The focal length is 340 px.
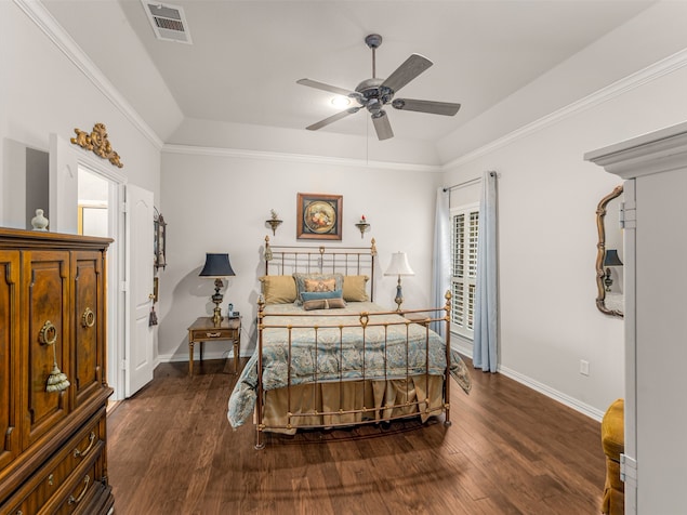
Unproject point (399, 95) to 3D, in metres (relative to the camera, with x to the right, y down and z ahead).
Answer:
(0.61, -1.76, 3.75)

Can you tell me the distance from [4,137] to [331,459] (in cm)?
275

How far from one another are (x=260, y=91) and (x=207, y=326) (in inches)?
108

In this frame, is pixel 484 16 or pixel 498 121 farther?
pixel 498 121

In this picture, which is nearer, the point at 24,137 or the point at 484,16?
the point at 24,137

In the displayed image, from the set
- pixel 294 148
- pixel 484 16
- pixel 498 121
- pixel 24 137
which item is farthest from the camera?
pixel 294 148

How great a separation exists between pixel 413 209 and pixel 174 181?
3.57 metres

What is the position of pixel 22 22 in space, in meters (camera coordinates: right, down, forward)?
(-1.78, -1.30, 1.91)

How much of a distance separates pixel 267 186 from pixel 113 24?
266cm

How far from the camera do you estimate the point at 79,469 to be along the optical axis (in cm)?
165

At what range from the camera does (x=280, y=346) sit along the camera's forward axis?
8.90 ft

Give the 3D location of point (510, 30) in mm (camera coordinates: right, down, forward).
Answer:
(1278, -1739, 2639)

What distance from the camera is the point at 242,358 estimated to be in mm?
4787

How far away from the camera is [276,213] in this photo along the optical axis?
16.4ft

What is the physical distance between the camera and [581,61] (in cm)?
291

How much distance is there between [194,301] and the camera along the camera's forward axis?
4.72 metres

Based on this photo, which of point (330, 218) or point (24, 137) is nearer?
point (24, 137)

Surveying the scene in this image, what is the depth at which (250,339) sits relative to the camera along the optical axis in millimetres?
4881

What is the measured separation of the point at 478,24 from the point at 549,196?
74.6 inches

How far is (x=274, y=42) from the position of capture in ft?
9.29

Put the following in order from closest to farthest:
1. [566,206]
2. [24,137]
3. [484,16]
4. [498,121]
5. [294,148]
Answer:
[24,137] < [484,16] < [566,206] < [498,121] < [294,148]

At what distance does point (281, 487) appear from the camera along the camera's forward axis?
7.07ft

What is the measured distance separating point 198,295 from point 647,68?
5.21m
